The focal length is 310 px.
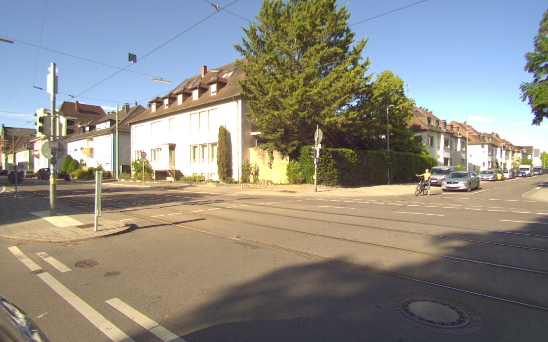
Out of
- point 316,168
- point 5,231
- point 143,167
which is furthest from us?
point 143,167

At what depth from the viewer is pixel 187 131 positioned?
31.3 meters

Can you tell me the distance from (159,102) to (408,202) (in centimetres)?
3255

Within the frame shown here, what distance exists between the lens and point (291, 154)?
2344cm

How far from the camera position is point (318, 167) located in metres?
20.0

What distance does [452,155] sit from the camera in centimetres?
5298

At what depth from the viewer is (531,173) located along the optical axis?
220 feet

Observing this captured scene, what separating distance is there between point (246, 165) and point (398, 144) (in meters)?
18.5

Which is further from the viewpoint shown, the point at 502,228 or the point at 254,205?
the point at 254,205

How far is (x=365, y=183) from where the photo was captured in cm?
2543

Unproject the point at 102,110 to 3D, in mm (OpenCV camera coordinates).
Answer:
(-44096, -15152, 77284)

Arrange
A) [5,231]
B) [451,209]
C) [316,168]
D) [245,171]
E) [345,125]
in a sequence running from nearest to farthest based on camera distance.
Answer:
[5,231] < [451,209] < [316,168] < [345,125] < [245,171]

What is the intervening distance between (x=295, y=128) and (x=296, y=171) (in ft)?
11.1

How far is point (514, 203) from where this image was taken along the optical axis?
1464cm

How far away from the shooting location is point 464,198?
17.3m

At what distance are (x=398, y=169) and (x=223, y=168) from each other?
16570 millimetres

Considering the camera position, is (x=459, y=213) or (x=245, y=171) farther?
(x=245, y=171)

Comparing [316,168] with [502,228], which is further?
[316,168]

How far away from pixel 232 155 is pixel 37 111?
58.9 feet

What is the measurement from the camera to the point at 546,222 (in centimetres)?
883

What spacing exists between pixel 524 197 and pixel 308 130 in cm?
1276

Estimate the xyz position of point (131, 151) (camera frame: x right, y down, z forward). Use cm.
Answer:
(-1910, -248, 4046)

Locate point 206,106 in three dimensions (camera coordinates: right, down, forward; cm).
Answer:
(-655, -608, 2922)
